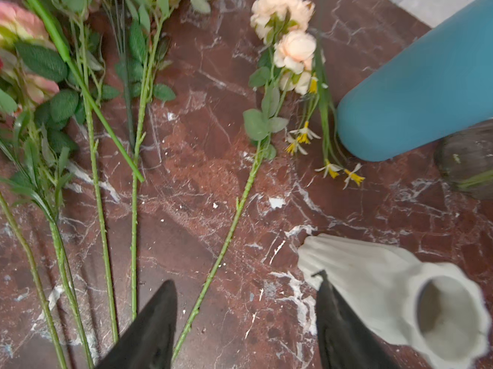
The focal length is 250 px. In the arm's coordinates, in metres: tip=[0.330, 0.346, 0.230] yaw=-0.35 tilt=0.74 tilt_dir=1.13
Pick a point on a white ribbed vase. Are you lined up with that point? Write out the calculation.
White ribbed vase: pixel (399, 295)
Where the gripper would land if lowered vertically: (230, 245)
Gap right in the image: about 0.094 m
Gap up in the image: about -0.013 m
Image right, in the arm's axes = (cos(yaw), sin(yaw)) = (cos(-0.35), sin(-0.35)) = (0.939, -0.343)
Image up, in the arm's axes = (-sin(yaw), cos(yaw)) = (0.343, 0.939)
Move = gap right * image right + gap up * image up = 0.094 * (0.939, -0.343) + (-0.013) * (0.343, 0.939) = (0.084, -0.044) m
Target = tip + move = (0.330, 0.346) + (0.084, -0.044) = (0.414, 0.302) m
Distance to move = sqrt(0.084^2 + (-0.044)^2) = 0.095 m
Lined up (within 0.02 m)? 0.095 >= 0.02, so no
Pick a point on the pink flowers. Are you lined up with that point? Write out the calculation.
Pink flowers: pixel (282, 27)
Where the gripper would land if lowered vertically: (230, 245)
Gap right in the image: about 0.058 m
Gap up in the image: about 0.250 m
Image right, in the arm's axes = (cos(yaw), sin(yaw)) = (cos(-0.35), sin(-0.35)) = (0.939, -0.343)
Image up, in the arm's axes = (-sin(yaw), cos(yaw)) = (0.343, 0.939)
Move = gap right * image right + gap up * image up = 0.058 * (0.939, -0.343) + 0.250 * (0.343, 0.939) = (0.140, 0.215) m
Target = tip + move = (0.330, 0.346) + (0.140, 0.215) = (0.470, 0.561) m
Distance to move = sqrt(0.140^2 + 0.215^2) = 0.257 m
Lined up (within 0.02 m)? 0.257 >= 0.02, so no
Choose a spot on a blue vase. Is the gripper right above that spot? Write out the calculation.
Blue vase: pixel (456, 78)
Where the gripper would land if lowered vertically: (230, 245)
Gap right in the image: about 0.162 m
Gap up in the image: about 0.124 m
Image right, in the arm's axes = (cos(yaw), sin(yaw)) = (cos(-0.35), sin(-0.35)) = (0.939, -0.343)
Image up, in the arm's axes = (-sin(yaw), cos(yaw)) = (0.343, 0.939)
Move = gap right * image right + gap up * image up = 0.162 * (0.939, -0.343) + 0.124 * (0.343, 0.939) = (0.195, 0.061) m
Target = tip + move = (0.330, 0.346) + (0.195, 0.061) = (0.525, 0.407) m
Distance to move = sqrt(0.195^2 + 0.061^2) = 0.204 m
Lined up (within 0.02 m)? 0.204 >= 0.02, so no
